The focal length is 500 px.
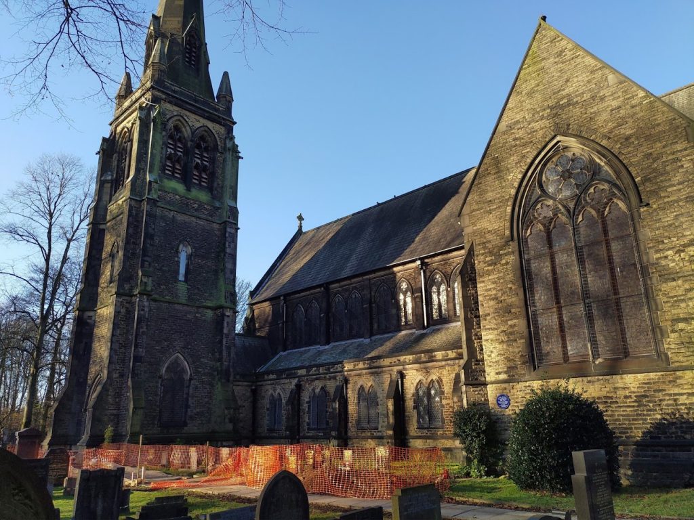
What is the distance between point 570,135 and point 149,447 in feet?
64.8

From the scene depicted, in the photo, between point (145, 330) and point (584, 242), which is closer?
point (584, 242)

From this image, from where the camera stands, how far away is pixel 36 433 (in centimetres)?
1770

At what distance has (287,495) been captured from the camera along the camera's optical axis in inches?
286

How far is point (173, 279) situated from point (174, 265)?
2.63 feet

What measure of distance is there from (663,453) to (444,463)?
23.1 feet

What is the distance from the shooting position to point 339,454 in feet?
49.4

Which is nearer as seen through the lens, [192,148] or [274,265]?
[192,148]

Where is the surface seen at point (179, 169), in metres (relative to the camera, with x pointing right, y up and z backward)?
(-9.76, 5.26, -29.17)

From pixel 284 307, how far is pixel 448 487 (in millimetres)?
19103

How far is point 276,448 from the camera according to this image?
1515 cm

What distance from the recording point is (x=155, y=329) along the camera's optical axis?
25.1 meters

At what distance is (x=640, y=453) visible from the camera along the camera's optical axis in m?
12.8

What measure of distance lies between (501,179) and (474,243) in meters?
2.37

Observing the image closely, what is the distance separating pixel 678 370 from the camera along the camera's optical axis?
1246 centimetres

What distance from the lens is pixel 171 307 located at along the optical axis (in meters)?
26.1

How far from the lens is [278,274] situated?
34938 mm

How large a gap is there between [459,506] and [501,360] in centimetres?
567

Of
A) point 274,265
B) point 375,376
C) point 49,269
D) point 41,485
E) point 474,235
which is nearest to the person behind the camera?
point 41,485

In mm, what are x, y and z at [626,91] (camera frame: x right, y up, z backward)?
(8263, 4998, -14820)

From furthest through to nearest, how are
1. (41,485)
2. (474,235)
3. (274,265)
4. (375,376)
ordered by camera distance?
(274,265) → (375,376) → (474,235) → (41,485)

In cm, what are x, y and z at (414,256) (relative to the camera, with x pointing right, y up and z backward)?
(331, 18, -2464)

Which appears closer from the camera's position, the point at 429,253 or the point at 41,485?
the point at 41,485
